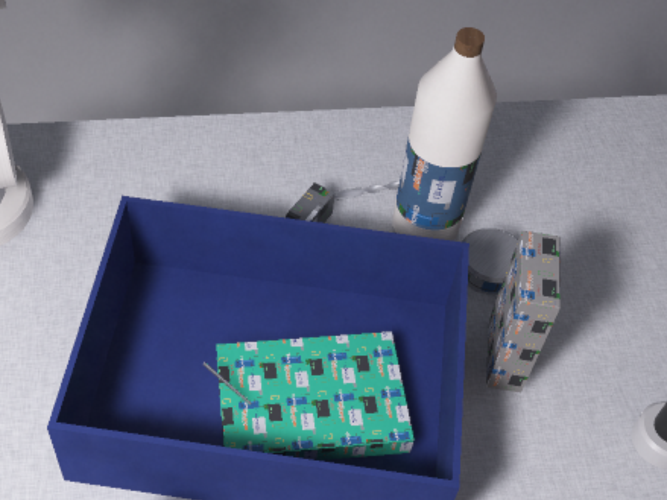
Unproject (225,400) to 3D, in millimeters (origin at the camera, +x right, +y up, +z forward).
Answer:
(-118, -164, 1081)

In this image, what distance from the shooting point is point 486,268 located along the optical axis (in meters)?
1.219

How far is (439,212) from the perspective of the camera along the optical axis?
3.986ft

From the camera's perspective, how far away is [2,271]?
1.202 metres

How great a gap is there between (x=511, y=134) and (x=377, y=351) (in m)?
0.442

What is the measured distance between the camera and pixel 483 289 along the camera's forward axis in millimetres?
1225

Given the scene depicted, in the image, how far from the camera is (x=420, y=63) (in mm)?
2480

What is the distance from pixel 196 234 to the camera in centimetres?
116.4

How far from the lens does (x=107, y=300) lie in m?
1.100

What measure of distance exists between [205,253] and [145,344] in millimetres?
131

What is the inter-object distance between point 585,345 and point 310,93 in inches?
52.28

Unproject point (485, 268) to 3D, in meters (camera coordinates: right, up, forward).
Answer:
(0.185, -0.022, 1.218)

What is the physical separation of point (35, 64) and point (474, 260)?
1.524 meters

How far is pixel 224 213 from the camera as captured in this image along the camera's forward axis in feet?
3.705

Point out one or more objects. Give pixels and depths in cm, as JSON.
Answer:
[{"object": "box", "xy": [523, 310], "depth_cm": 103.0}, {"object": "book", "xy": [315, 397], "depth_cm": 109.2}, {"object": "can", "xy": [488, 259], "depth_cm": 122.7}]
